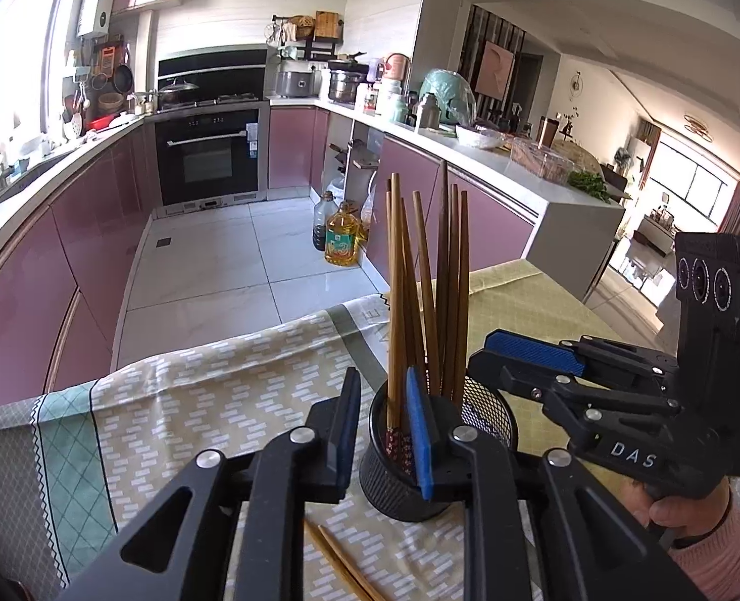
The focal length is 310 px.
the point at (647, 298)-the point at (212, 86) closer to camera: the point at (212, 86)
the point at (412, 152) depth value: 3.4 ft
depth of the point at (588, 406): 0.3 ft
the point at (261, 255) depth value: 5.6 ft
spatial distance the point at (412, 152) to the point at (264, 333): 3.2 ft
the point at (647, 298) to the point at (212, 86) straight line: 17.0 ft
